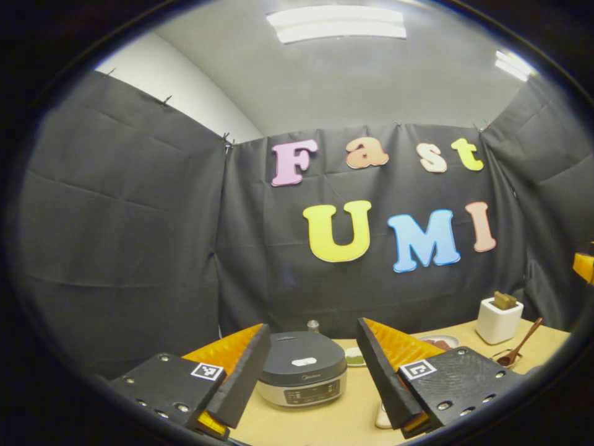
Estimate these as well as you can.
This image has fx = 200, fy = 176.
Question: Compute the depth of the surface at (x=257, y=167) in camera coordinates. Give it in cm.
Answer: approximately 124.2 centimetres

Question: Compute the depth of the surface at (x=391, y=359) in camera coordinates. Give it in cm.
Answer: approximately 7.3 centimetres

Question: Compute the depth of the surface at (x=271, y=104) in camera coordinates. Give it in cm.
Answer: approximately 240.8 centimetres

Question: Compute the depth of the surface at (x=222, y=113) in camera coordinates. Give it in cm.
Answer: approximately 202.5 centimetres

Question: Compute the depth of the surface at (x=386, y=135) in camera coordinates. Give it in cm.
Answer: approximately 107.6 centimetres

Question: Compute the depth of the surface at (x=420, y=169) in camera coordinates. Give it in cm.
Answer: approximately 94.0 centimetres

